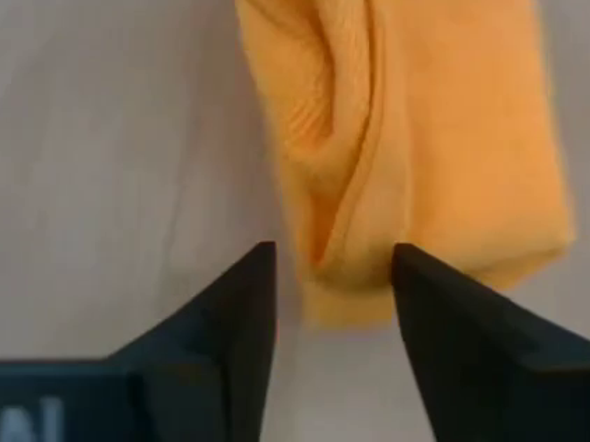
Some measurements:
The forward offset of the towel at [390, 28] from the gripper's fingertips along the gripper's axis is 1.1 in.
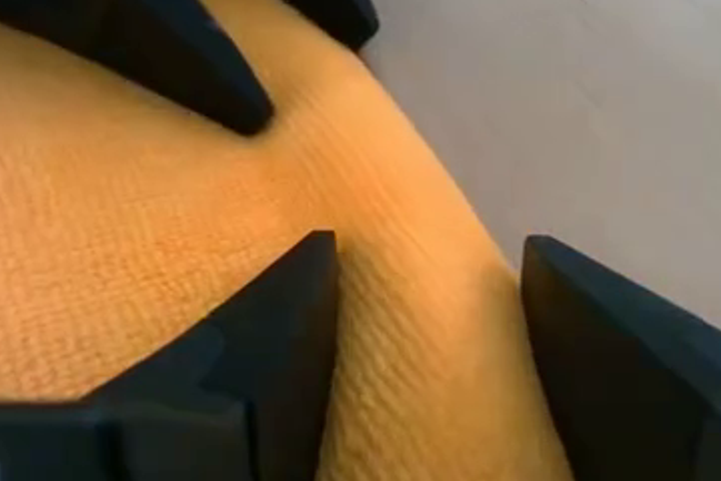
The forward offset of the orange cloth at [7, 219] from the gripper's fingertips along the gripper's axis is 0.5 in.
